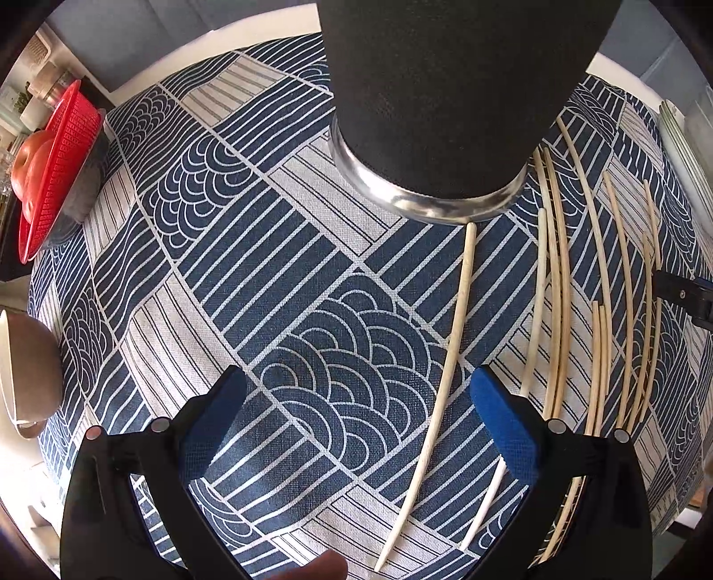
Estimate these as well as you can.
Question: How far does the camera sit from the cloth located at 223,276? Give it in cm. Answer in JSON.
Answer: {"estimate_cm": 13.1}

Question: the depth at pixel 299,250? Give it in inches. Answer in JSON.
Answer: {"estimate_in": 5.1}

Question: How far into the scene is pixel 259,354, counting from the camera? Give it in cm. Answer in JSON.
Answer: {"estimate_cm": 12.2}

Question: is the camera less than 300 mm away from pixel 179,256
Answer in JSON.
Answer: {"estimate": true}

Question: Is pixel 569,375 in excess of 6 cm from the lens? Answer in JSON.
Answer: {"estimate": true}

